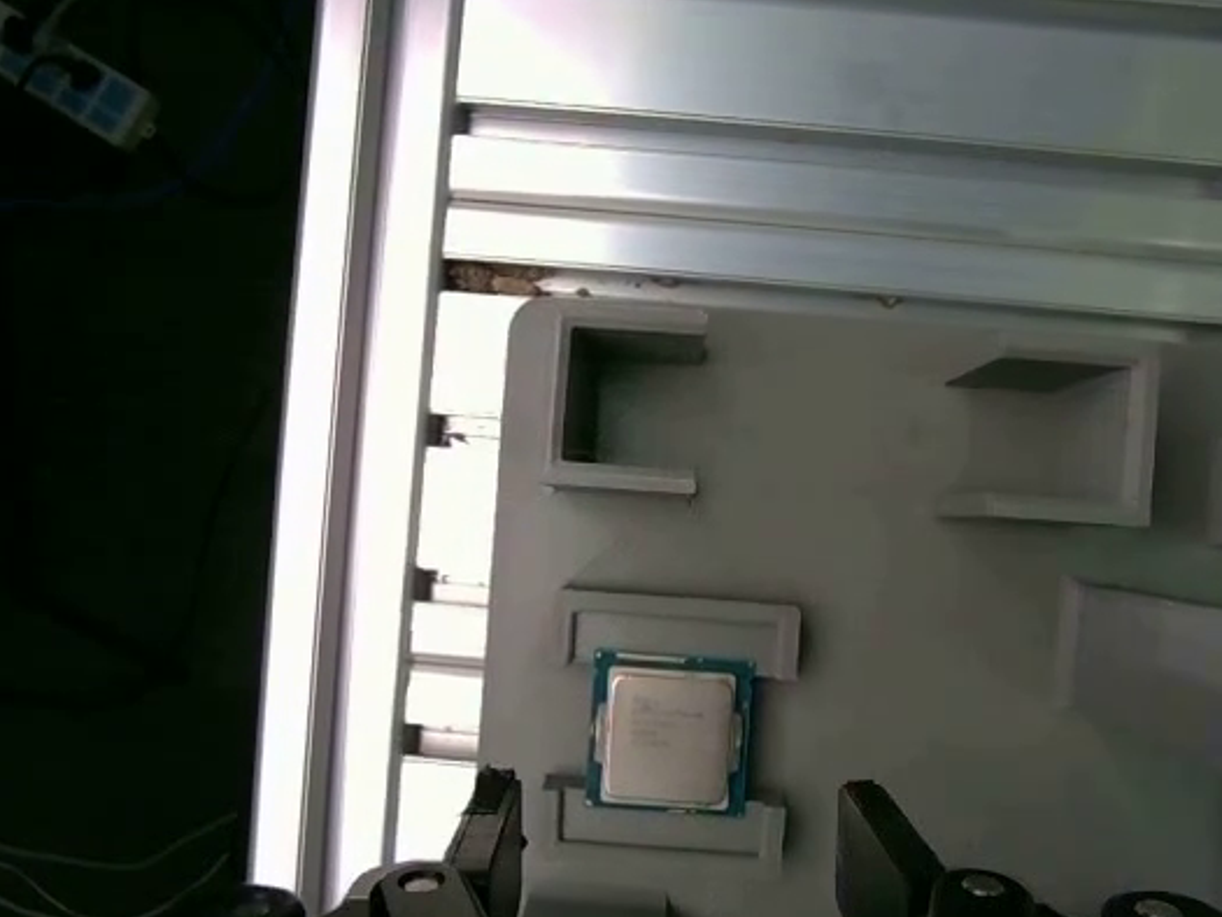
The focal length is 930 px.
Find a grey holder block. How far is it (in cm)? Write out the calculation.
Pixel: (629, 622)
Edges: (561, 624), (800, 644)
Size in the image = sqrt((800 - 561)^2 + (644 - 624)^2) = 240 px
Actual size ≈ 5.6 cm
Distance = focal length * actual size / size in the image = 930 * 5.6 / 240 = 21.7 cm
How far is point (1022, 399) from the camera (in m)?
0.226
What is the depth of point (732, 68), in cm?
23.4
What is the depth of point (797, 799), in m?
0.229
